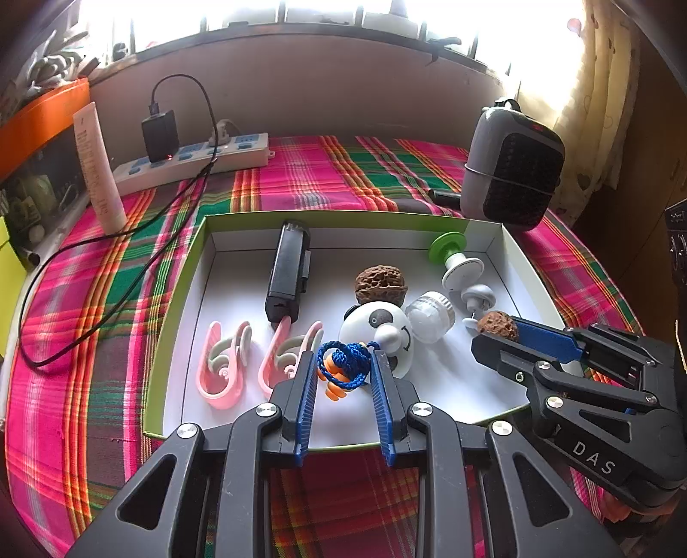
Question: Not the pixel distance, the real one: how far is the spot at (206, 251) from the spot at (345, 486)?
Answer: 17 centimeters

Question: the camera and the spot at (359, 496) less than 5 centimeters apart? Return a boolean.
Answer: False

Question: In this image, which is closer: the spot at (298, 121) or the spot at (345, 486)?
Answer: The spot at (345, 486)

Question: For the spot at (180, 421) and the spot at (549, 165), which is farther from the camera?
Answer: The spot at (549, 165)

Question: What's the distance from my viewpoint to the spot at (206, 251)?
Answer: 17 centimeters

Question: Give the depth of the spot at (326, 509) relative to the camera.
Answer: 9 centimeters

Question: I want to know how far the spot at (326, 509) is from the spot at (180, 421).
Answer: 8 centimeters

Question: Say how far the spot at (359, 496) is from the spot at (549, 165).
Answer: 32 centimeters

